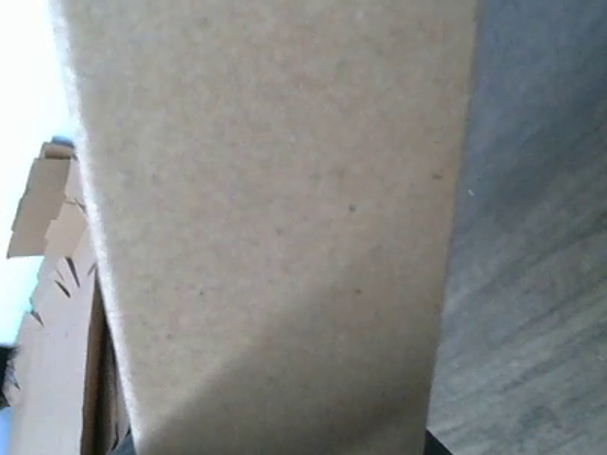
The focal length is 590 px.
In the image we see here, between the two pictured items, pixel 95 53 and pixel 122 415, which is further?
pixel 122 415

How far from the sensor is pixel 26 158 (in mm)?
603

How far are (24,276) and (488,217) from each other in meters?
0.713

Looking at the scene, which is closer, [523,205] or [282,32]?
[282,32]

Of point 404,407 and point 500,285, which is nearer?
point 404,407

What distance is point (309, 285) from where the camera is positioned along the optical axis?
54 mm

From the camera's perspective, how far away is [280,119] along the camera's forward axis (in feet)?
0.152

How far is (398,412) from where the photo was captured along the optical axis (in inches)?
2.49

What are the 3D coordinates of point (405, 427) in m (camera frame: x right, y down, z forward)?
(0.011, 0.022, 0.065)

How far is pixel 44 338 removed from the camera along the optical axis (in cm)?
70.8

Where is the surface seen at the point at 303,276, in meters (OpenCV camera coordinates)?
(0.000, 0.004, 0.053)

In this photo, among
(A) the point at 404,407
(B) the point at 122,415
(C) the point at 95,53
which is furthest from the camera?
(B) the point at 122,415

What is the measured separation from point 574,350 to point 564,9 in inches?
3.71

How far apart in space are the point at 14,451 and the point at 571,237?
34.88 inches

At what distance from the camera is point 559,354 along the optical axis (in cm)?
14.9

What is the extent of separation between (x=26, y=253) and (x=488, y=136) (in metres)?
0.651

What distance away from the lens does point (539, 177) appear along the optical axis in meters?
0.165

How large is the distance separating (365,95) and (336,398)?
31 millimetres

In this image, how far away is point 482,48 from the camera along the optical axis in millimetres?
193

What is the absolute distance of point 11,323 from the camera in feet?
2.693

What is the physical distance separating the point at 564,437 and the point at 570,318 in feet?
0.094

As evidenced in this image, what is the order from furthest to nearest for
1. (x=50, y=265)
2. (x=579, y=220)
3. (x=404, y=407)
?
(x=50, y=265) > (x=579, y=220) > (x=404, y=407)

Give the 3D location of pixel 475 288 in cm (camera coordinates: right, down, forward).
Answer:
(5.1, 1.8, 17.7)
